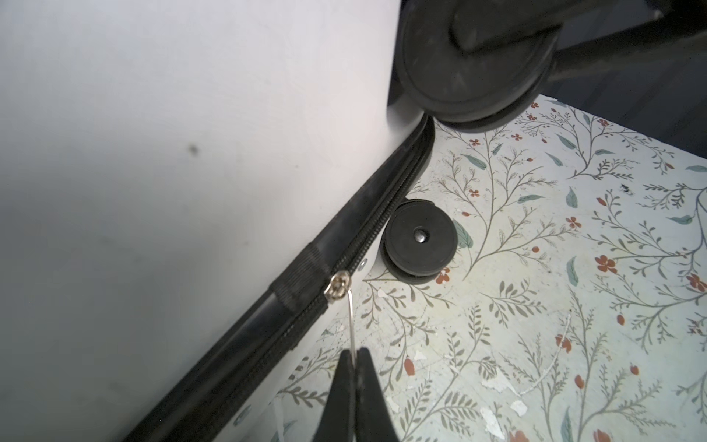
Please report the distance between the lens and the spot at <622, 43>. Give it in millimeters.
95 millimeters
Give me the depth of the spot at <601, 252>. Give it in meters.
0.245 meters
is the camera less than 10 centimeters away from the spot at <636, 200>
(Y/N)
N
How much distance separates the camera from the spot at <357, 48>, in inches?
2.7 inches
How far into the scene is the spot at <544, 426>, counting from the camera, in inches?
6.7 inches
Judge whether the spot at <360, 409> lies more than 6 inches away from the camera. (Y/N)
N
